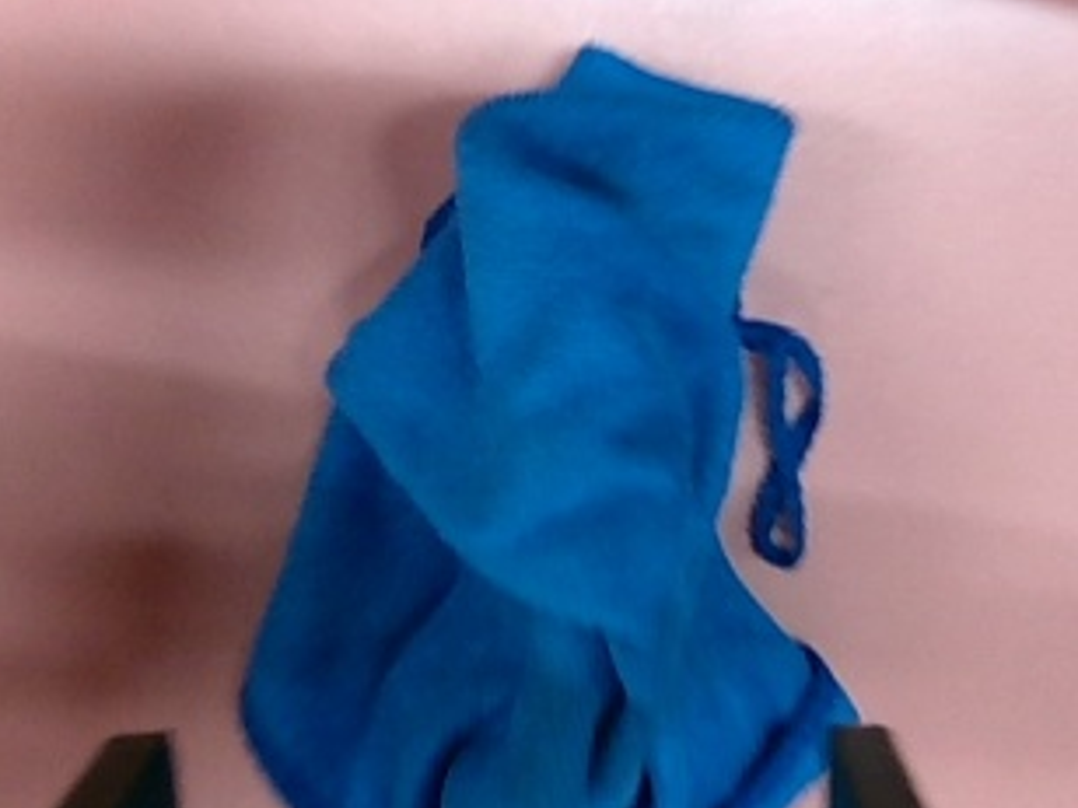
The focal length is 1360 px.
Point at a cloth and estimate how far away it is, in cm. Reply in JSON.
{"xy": [523, 711], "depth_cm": 19.9}
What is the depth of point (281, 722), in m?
0.247
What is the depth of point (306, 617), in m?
0.244
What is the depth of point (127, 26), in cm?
22.7
